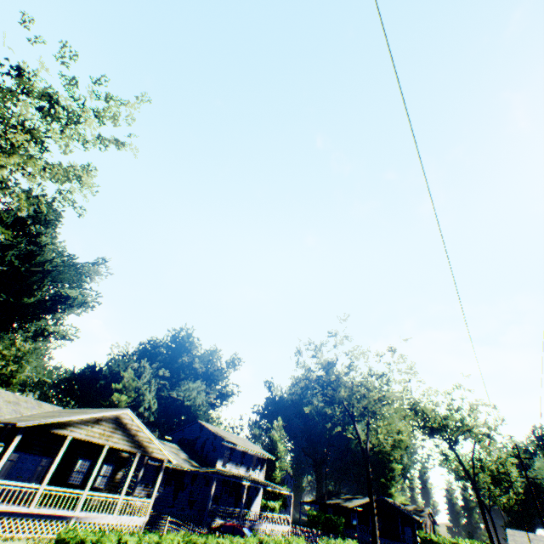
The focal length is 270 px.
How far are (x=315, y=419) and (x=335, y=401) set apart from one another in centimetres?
4603

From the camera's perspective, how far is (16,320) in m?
43.7

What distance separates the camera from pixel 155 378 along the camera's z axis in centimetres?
4994

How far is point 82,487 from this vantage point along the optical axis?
63.0ft

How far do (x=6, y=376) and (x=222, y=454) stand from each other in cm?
6258

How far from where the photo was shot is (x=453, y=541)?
3700cm

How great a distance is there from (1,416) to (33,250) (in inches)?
1206

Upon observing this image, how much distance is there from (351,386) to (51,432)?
29886mm

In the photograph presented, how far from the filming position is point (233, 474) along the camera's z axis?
31438 mm

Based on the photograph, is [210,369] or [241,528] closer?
[241,528]

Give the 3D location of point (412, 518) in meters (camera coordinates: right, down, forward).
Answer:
(23.69, 41.45, 45.81)

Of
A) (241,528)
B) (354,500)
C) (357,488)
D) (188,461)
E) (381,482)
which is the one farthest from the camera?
(357,488)

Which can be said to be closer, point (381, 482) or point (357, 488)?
point (381, 482)

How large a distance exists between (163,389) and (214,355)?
1534 cm

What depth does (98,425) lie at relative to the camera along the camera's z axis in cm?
1797

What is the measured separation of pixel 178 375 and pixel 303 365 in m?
31.1

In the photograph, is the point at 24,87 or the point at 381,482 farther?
the point at 381,482

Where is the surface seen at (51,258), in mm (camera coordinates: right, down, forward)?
(-34490, -2060, 42531)

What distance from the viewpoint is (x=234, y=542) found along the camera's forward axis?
12.6 meters

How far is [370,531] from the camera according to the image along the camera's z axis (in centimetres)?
5144

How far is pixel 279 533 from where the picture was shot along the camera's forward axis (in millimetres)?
32250

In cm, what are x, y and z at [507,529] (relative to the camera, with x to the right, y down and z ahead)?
(4077, 4475, 4719)

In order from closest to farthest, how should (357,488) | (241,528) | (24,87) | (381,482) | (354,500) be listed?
(24,87) → (241,528) → (354,500) → (381,482) → (357,488)
